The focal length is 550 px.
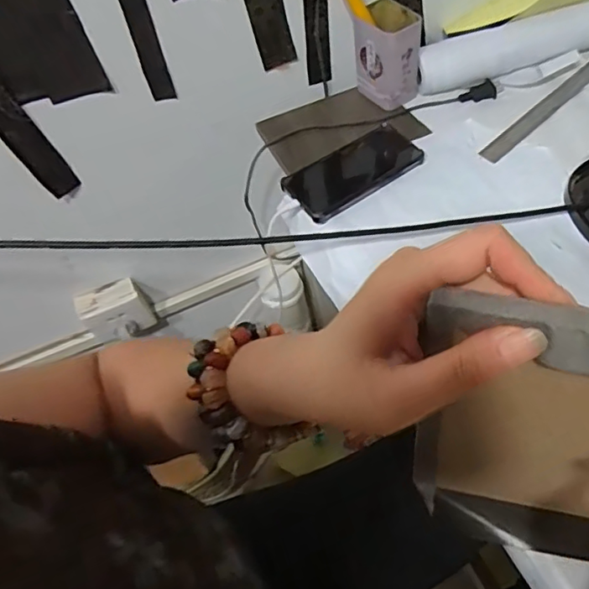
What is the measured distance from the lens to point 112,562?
284mm

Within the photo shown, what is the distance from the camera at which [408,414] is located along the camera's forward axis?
223 millimetres

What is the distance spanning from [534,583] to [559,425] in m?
0.21

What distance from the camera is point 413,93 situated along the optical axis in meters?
0.71

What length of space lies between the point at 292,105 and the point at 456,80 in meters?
0.23

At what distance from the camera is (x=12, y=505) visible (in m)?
0.27

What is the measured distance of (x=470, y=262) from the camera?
0.703ft

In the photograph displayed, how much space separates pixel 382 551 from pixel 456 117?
0.53 metres

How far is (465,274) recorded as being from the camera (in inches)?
8.60

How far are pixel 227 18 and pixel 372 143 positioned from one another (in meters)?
0.27

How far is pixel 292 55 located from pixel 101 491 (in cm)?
57.2

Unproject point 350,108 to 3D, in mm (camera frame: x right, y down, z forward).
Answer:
(83, -261, 745)

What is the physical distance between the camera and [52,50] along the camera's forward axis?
1.964ft

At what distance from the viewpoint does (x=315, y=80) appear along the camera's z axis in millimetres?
737

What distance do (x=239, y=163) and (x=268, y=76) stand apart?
0.12 metres

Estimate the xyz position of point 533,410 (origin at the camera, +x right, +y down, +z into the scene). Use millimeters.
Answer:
(128, 60, 278)

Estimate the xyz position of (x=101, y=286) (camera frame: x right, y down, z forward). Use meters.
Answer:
(-0.277, -0.019, 0.910)

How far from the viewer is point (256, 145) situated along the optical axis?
757mm
